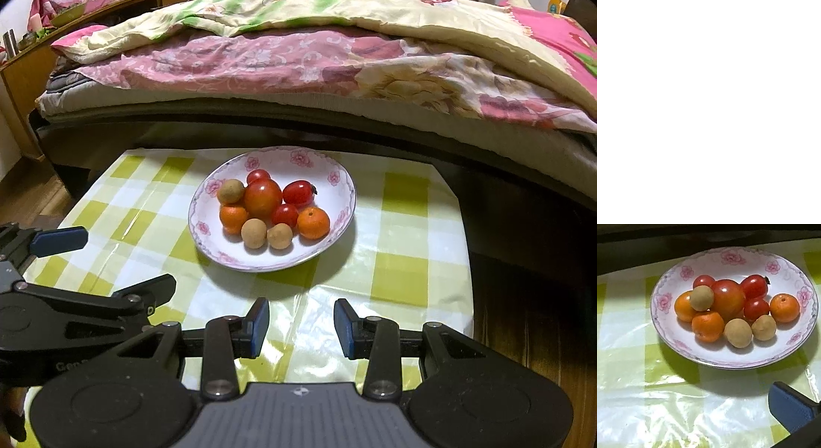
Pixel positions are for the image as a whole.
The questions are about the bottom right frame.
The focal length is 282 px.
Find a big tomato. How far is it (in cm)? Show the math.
Pixel: (727, 298)
Edge pixels: (727, 321), (729, 280)
Apparent size = √((729 − 727)² + (321 − 280)²) = 41 px
Physical size ≈ 4.4 cm
Distance from the camera = focal length × physical size ÷ apparent size = 282 × 4.4 ÷ 41 = 30.3 cm
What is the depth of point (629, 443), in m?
0.232
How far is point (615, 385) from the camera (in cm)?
27.7
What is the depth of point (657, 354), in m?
0.299
